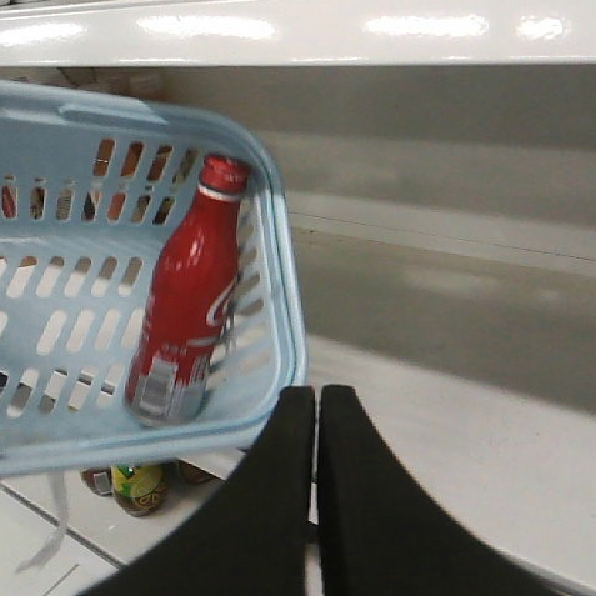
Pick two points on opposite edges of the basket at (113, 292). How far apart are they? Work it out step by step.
Real size ≈ 18.9 cm
Edge pixels: (113, 96), (113, 465)
Size in the image = 465 - 96 = 369 px
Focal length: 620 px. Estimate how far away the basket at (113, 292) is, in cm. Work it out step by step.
Distance = focal length × real size / size in the image = 620 × 18.9 / 369 = 31.8 cm
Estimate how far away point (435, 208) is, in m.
0.68
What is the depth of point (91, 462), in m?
0.29
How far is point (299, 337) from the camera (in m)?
0.29
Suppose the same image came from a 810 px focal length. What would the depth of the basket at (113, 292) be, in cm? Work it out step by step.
Distance = focal length × real size / size in the image = 810 × 18.9 / 369 = 41.5 cm
